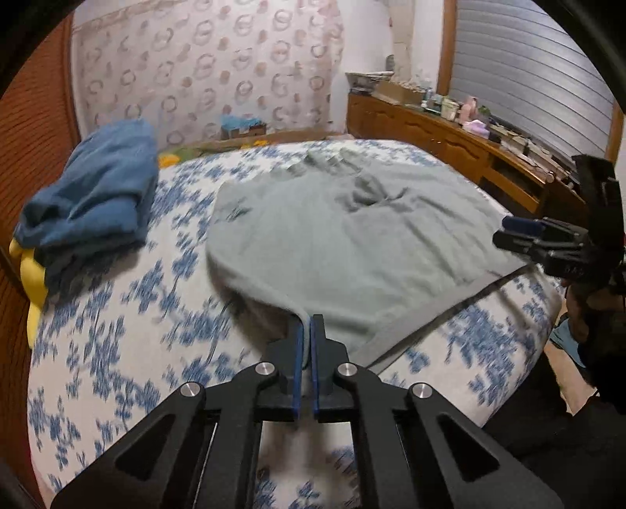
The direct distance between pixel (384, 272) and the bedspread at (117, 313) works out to 22 cm.
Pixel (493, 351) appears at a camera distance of 14 cm.
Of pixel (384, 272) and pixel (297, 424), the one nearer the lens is pixel (297, 424).
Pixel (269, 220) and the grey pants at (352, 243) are 8 cm apart.
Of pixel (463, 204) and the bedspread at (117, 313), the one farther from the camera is pixel (463, 204).
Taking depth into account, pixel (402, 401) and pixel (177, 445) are 7 cm apart.
